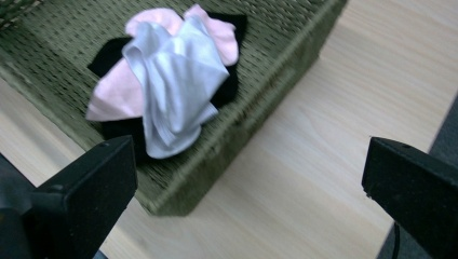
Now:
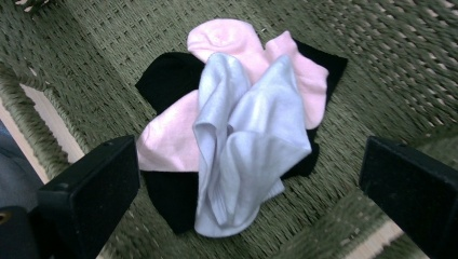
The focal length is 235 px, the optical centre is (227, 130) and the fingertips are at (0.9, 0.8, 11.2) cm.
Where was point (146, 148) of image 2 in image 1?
[98, 99]
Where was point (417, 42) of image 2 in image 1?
out of view
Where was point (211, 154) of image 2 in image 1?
[144, 77]
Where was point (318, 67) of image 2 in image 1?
[225, 24]
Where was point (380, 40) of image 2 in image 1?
out of view
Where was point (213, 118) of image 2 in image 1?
[138, 44]
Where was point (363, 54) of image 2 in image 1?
[257, 10]
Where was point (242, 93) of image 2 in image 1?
[164, 40]
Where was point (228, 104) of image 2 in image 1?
[152, 44]
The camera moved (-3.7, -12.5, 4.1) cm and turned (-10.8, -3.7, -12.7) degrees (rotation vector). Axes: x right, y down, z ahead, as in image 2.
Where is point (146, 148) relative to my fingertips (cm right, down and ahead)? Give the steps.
Same point in image 1: (98, 99)
Lens distortion: small
Without the rotation = (98, 99) rotated by (10.8, 3.7, 12.7) degrees = (126, 27)
Disparity in y = 27 − 148 = -121 px
Pixels from centre = 27 − 130 = -103 px
Depth = (focal length × move down − pixels from centre × move ahead) ÷ disparity = (235 × (-12.5) − (-103) × 4.1) ÷ (-121) = (-2937.5 − (-422.3)) ÷ (-121) = -2515.2 ÷ (-121) = 20.8 cm
Right of the camera = (x − centre x) × depth ÷ focal length = (146 − 227) × 20.8 ÷ 235 = -7.2 cm
Down from the camera = (y − centre y) × depth ÷ focal length = (148 − 130) × 20.8 ÷ 235 = 1.6 cm
Offset = (right, down, depth) − fingertips = (-7.2, 1.6, 20.8) − (0.9, 0.8, 11.2) = (-8.1, 0.8, 9.6) cm
Is that point where the fingertips would close? no
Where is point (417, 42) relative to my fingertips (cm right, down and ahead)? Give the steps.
Same point in image 1: out of view, so can't triangulate
Depth by eye ≈ 18.1 cm
Right of the camera = (x − centre x) × depth ÷ focal length = (417 − 227) × 18.1 ÷ 235 = 14.6 cm
Down from the camera = (y − centre y) × depth ÷ focal length = (42 − 130) × 18.1 ÷ 235 = -6.8 cm
Offset = (right, down, depth) − fingertips = (14.6, -6.8, 18.1) − (0.9, 0.8, 11.2) = (13.7, -7.6, 6.9) cm
Is that point where the fingertips would close? no
